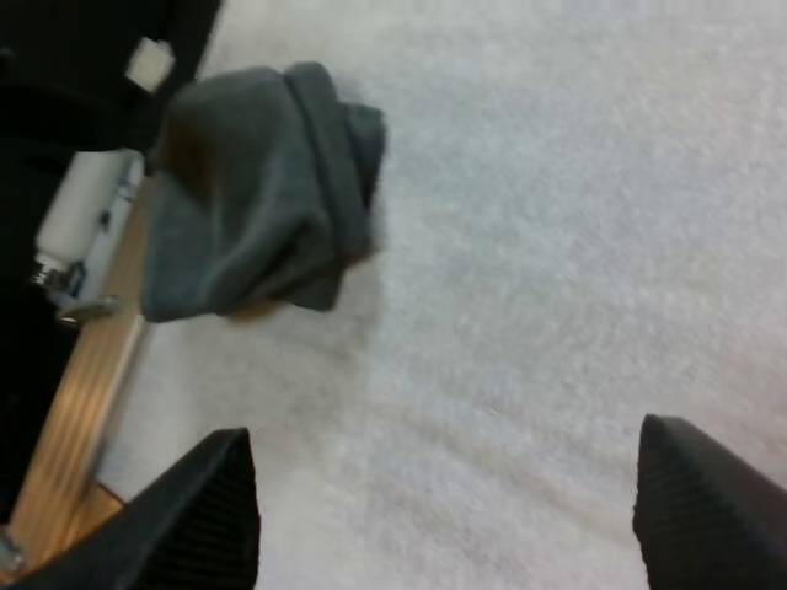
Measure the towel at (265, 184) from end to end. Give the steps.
Real size ≈ 15.9 cm
Opposite edges: (254, 302), (276, 71)
Size in pixels = √((276 − 254)² + (302 − 71)²) = 232 px
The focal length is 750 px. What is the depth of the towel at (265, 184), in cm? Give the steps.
Distance from the camera = focal length × real size / size in pixels = 750 × 15.9 / 232 = 51.4 cm
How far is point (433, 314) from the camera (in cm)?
47.0
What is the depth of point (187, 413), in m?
0.58
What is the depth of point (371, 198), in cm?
52.8
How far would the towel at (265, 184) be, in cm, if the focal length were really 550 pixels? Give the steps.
Distance from the camera = focal length × real size / size in pixels = 550 × 15.9 / 232 = 37.7 cm
